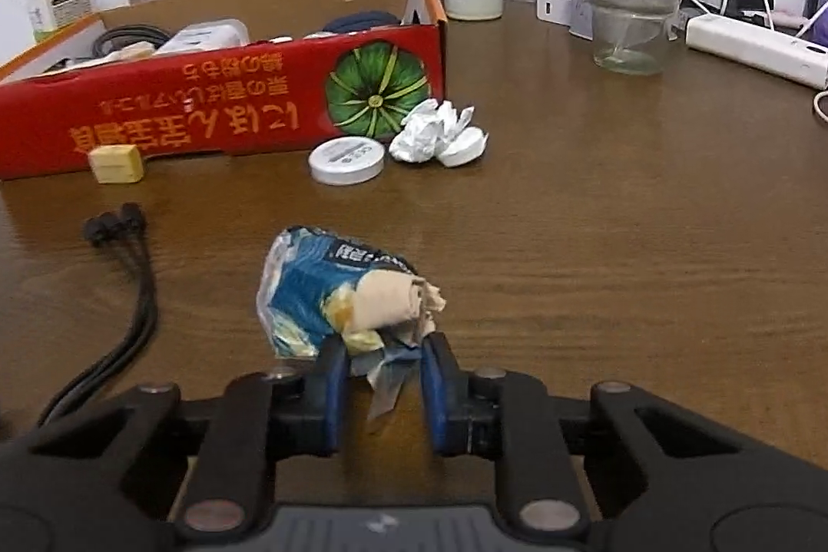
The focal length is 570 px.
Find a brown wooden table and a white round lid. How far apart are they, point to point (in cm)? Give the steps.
Brown wooden table: at (652, 213), depth: about 25.6 cm
White round lid: at (346, 160), depth: about 29.9 cm
Gap across the image: about 15.2 cm
Depth gap = 29.9 - 25.6 = 4.3 cm
Straight-line distance = sqrt(gap across the image^2 + depth gap^2) = sqrt(15.2^2 + 4.3^2) = 15.8 cm
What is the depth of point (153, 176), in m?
0.326
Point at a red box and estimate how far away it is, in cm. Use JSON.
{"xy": [199, 113], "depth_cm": 31.7}
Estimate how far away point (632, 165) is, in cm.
29.5
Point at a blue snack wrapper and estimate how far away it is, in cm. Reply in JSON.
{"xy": [333, 297], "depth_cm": 14.2}
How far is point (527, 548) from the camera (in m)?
0.052
